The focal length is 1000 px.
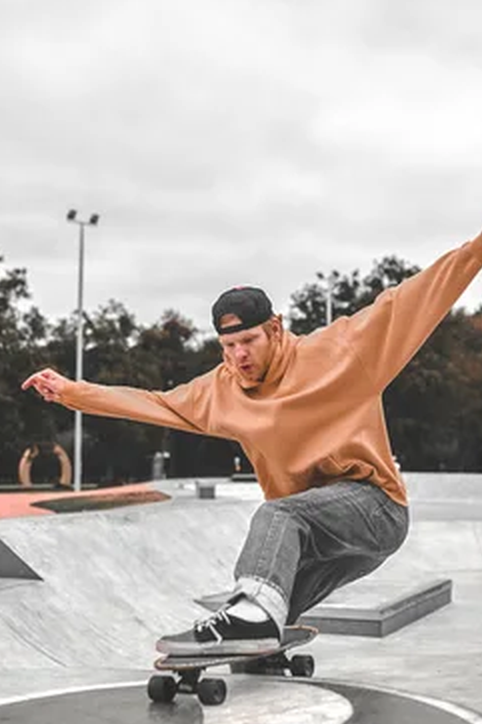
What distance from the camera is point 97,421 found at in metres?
43.8

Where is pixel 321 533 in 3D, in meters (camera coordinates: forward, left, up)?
(3.90, -0.31, -0.67)

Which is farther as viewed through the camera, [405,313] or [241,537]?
[241,537]

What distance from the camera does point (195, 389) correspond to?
448cm

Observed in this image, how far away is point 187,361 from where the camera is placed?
54129 mm

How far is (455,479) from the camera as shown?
34.9 metres

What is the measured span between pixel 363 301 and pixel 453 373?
21.3 feet

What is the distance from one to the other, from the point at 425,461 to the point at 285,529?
170 ft

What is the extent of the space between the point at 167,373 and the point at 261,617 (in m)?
49.4

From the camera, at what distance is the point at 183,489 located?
3305 centimetres

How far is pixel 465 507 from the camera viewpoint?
25.4m

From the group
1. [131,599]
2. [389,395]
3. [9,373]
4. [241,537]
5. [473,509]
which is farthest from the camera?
[389,395]

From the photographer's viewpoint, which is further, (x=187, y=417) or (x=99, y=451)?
(x=99, y=451)

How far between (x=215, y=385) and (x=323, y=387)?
53 centimetres

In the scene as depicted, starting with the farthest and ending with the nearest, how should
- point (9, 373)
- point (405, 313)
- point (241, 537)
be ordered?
point (9, 373)
point (241, 537)
point (405, 313)

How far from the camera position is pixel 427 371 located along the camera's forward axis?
47900 mm

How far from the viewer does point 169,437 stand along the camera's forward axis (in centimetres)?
5172

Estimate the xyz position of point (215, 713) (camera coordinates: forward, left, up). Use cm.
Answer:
(341, 9, -122)

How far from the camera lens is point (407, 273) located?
180 feet

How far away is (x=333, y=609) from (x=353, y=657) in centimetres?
119

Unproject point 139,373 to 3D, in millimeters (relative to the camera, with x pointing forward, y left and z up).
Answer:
(45431, 4568, -516)

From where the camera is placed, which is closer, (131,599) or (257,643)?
(257,643)

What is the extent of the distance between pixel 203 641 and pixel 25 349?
36818mm
